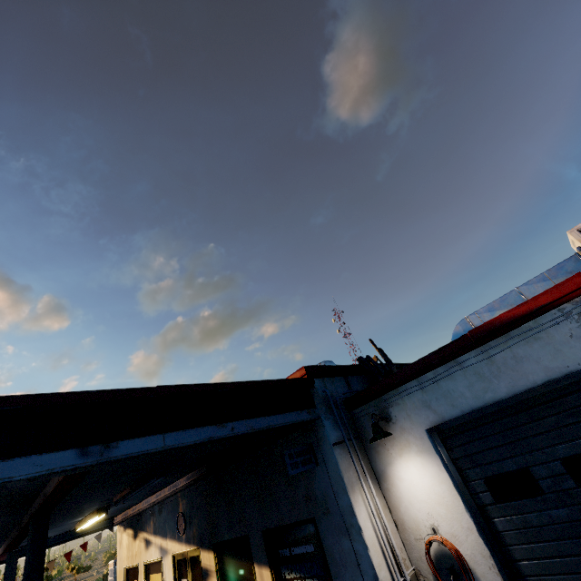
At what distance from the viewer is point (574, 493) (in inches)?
150

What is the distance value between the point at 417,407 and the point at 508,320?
2.13m

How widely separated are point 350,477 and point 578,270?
5.30 m

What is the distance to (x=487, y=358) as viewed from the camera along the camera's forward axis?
457 cm

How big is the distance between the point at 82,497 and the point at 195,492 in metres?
3.20

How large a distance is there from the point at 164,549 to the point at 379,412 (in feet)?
29.7

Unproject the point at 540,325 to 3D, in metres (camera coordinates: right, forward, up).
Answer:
(3.60, 4.18, -0.50)

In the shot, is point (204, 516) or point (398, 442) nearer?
point (398, 442)

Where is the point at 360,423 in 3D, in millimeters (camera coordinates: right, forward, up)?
(1457, 6016, -2754)

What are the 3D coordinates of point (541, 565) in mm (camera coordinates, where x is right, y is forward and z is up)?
(3394, 3928, -3713)

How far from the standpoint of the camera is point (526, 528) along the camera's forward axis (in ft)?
13.4

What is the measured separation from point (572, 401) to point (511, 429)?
0.88 metres

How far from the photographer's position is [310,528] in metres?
5.50

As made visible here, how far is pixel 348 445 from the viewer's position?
5496 millimetres

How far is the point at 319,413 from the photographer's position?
569cm

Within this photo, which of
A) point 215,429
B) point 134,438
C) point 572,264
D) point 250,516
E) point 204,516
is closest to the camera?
point 134,438

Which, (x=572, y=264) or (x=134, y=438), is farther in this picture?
(x=572, y=264)

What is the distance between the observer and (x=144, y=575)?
33.2ft

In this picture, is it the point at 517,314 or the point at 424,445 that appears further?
the point at 424,445

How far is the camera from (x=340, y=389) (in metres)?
6.54

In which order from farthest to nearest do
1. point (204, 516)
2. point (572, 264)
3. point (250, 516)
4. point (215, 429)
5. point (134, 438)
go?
1. point (204, 516)
2. point (250, 516)
3. point (572, 264)
4. point (215, 429)
5. point (134, 438)

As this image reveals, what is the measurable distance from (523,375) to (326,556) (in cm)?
450

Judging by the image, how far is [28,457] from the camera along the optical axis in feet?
9.45
